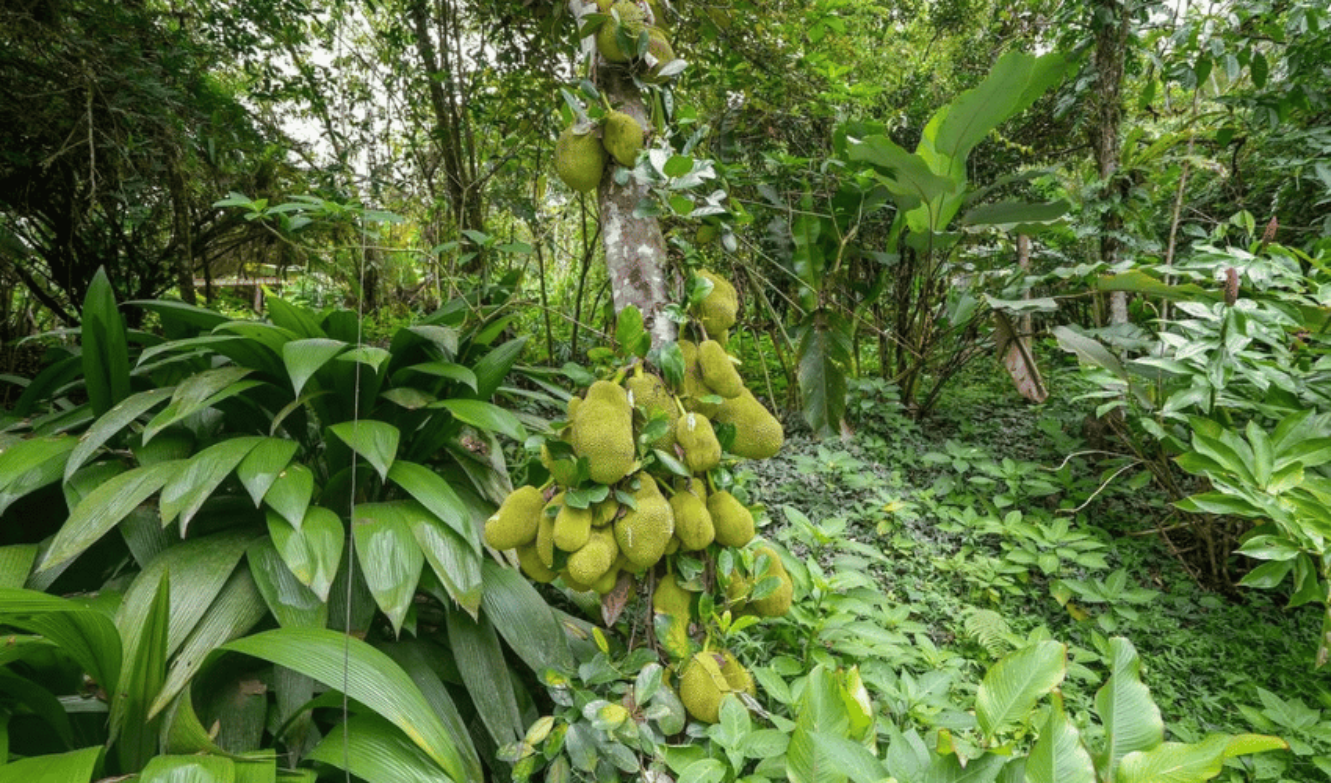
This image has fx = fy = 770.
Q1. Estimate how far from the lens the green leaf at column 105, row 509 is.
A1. 87.6 inches

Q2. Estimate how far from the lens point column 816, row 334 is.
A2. 122.5 inches

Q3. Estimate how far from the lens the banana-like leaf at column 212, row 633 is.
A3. 81.6 inches

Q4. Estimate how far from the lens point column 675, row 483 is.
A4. 75.1 inches

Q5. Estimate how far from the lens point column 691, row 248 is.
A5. 84.4 inches

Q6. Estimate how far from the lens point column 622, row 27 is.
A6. 79.6 inches

